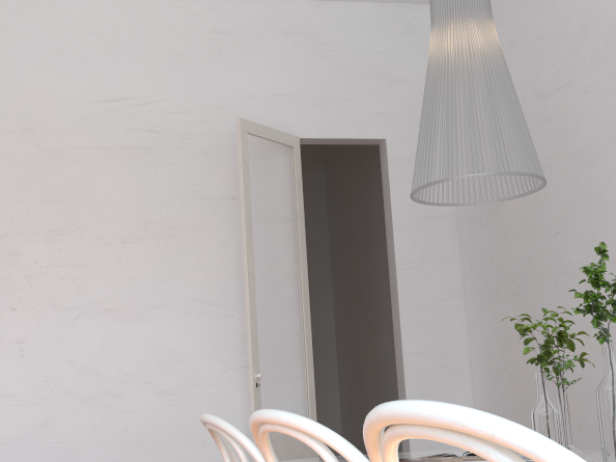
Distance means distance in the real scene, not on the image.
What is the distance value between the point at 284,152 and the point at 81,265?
107cm

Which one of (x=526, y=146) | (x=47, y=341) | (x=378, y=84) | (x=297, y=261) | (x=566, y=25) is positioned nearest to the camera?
(x=526, y=146)

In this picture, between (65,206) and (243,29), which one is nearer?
(65,206)

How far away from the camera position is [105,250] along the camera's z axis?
4089mm

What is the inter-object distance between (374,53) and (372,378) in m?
2.15

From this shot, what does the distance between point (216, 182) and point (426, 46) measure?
1.30 m

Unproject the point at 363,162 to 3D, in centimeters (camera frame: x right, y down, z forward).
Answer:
(35, -44, 593)

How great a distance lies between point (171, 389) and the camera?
13.3ft

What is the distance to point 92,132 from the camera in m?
4.18

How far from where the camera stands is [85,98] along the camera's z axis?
4.21 m

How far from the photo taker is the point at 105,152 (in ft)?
13.7

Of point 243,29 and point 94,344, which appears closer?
point 94,344

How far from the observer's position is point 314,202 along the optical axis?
6.73 metres

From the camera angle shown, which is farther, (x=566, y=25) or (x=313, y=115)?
(x=313, y=115)

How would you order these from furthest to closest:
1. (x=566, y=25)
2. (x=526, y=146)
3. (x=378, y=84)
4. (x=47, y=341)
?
(x=378, y=84)
(x=47, y=341)
(x=566, y=25)
(x=526, y=146)

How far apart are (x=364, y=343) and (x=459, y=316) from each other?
156 cm

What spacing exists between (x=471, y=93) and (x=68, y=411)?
2.48 metres

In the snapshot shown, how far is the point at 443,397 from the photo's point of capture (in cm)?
435

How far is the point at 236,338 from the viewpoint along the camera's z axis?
4.16 m

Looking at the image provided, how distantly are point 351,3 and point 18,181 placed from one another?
1.86m

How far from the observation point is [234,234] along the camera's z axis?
4.26 m

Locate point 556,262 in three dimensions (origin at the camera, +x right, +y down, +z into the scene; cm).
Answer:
(96, 12, 366)

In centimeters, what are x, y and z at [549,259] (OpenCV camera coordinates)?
(95, 11, 371)
